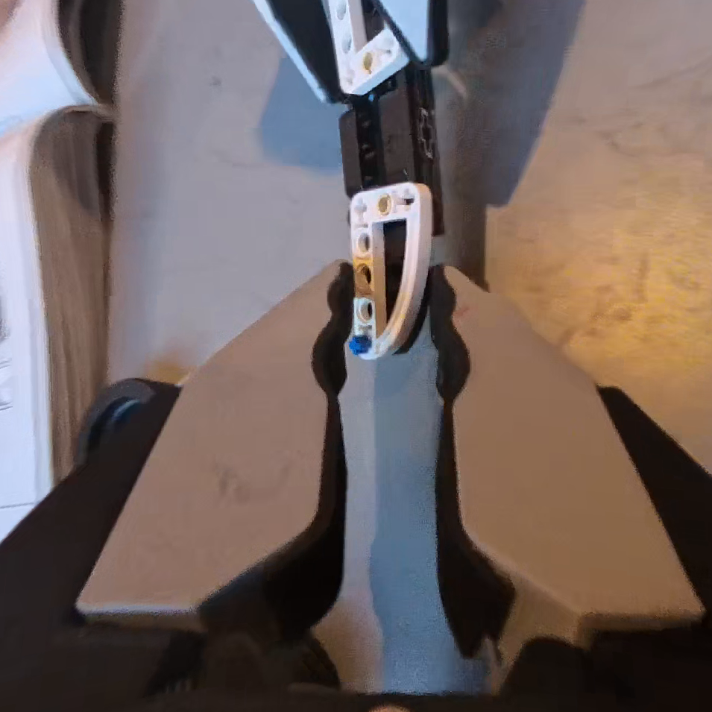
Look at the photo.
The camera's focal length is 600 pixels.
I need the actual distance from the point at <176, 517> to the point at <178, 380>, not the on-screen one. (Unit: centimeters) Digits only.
13.7
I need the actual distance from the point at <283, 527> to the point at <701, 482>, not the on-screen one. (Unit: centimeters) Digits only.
5.4
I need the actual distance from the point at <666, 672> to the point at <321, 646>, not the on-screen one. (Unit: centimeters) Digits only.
12.2
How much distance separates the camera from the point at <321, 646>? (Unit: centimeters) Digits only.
16.4
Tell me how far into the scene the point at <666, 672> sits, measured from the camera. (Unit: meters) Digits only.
0.058
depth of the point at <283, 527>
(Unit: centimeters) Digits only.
7.4
